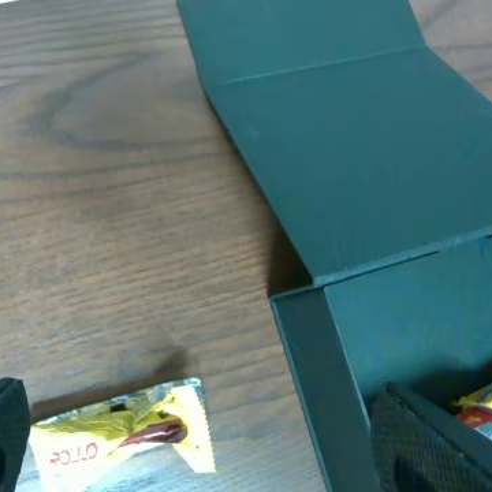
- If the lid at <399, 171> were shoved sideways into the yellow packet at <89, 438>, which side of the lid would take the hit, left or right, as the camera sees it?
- left
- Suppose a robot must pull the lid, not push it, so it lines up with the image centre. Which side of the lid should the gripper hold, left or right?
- left
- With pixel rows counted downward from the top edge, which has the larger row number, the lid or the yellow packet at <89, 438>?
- the yellow packet
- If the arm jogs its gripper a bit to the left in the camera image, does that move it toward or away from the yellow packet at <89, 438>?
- toward
